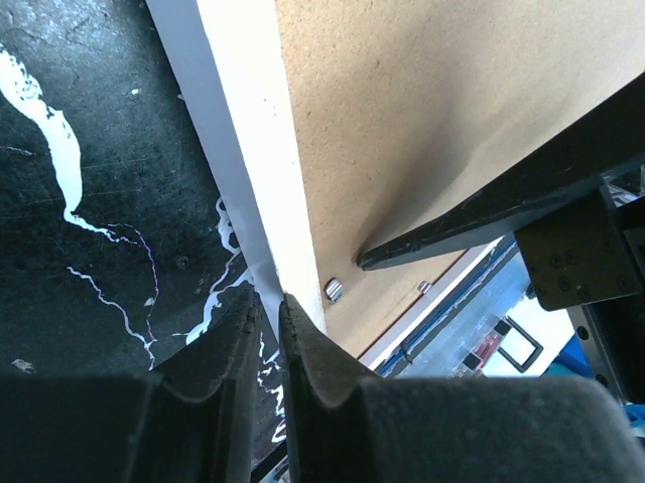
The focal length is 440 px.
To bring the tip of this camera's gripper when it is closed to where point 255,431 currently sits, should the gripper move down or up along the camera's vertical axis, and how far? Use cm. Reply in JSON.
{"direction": "down", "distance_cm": 9.7}

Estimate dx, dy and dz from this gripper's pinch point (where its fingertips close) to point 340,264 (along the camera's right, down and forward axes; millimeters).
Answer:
(26, -10, 37)

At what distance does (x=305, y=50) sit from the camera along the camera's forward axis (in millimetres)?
105

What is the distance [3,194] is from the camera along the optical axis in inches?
3.12

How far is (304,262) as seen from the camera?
0.144 m

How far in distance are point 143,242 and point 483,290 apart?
501 millimetres

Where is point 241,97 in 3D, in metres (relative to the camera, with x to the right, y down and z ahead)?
(-0.017, -0.030, 0.090)

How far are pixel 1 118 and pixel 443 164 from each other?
0.575 feet

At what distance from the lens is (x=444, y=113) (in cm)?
17.7

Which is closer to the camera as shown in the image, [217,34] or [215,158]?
[217,34]

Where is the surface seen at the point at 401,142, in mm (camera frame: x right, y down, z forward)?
(29, -36, 164)

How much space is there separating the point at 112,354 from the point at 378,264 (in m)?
0.109

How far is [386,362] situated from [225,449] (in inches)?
14.95

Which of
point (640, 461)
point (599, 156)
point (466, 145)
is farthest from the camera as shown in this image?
point (466, 145)

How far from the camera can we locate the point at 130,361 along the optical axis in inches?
5.38

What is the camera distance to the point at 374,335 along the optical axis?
286mm

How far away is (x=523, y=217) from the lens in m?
0.173

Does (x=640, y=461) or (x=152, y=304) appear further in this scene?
(x=152, y=304)

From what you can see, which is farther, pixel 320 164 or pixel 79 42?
pixel 320 164

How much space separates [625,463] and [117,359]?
0.133m

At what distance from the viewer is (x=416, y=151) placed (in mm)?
177

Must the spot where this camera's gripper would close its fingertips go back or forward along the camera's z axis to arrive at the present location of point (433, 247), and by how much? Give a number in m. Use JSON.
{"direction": "forward", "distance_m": 0.029}

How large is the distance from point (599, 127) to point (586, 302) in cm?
7.3

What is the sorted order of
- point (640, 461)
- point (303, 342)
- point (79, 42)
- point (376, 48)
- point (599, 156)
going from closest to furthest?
point (640, 461) < point (79, 42) < point (303, 342) < point (376, 48) < point (599, 156)

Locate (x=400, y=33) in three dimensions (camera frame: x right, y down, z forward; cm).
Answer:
(2.2, -5.9, 12.7)

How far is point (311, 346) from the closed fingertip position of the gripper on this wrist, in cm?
5.7

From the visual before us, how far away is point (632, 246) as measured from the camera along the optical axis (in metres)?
0.166
